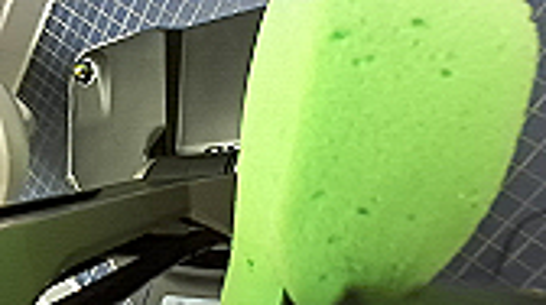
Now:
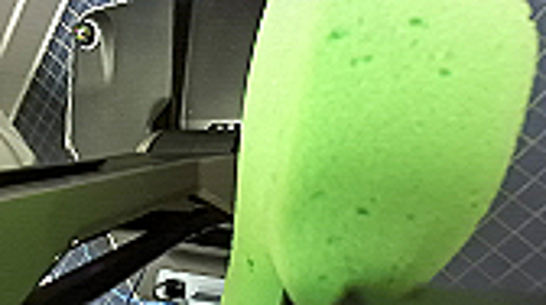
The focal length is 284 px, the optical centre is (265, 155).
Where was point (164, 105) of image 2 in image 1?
[160, 132]
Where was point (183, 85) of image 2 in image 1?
[178, 112]
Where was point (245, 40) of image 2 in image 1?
[234, 65]
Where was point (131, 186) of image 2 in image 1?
[121, 211]
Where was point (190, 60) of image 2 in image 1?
[182, 88]
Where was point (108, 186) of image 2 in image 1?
[98, 212]
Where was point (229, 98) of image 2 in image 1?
[223, 121]
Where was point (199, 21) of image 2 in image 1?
[190, 51]
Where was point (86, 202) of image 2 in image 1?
[75, 228]
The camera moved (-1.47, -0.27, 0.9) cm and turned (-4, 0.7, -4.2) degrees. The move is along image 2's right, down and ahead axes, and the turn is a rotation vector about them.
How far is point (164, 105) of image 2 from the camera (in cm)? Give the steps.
In image 1: (160, 132)
Lens distortion: small
Without the rotation = (160, 132) rotated by (4, -0.7, 4.2) degrees = (158, 104)
Shift in x = 158 - 164 = -6 px, too small to triangulate
Depth by eye: about 46.8 cm
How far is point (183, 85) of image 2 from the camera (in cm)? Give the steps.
In image 1: (178, 112)
Lens distortion: small
Without the rotation = (178, 112) rotated by (4, -0.7, 4.2) degrees = (177, 85)
Shift in x = 177 - 183 = -6 px, too small to triangulate
Depth by eye: about 49.5 cm
